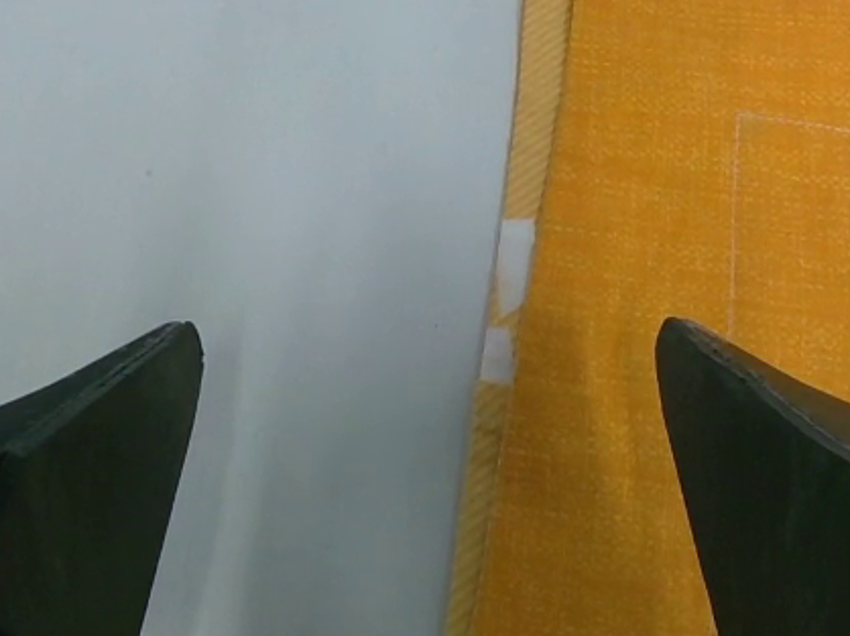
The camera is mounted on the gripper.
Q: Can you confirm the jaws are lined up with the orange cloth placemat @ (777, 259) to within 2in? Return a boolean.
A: false
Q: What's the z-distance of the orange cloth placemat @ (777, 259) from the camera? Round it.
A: approx. 7in
